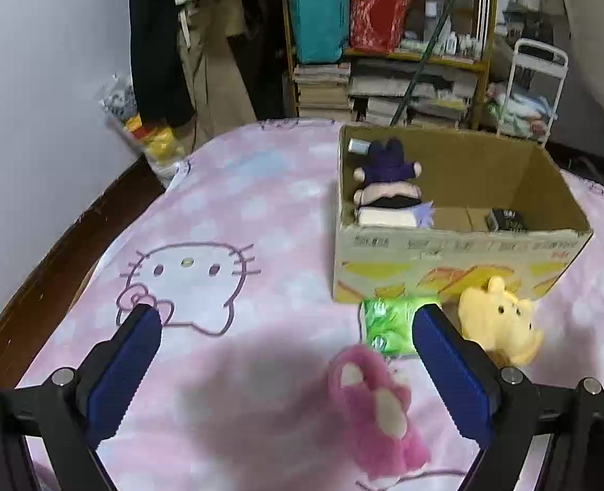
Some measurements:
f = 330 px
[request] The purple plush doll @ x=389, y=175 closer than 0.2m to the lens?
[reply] No.
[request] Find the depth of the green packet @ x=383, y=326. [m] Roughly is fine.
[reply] About 0.27m.
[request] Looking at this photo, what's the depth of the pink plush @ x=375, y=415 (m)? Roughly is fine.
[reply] About 0.20m.
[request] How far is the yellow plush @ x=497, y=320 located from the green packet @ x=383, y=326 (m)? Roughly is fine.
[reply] About 0.10m.
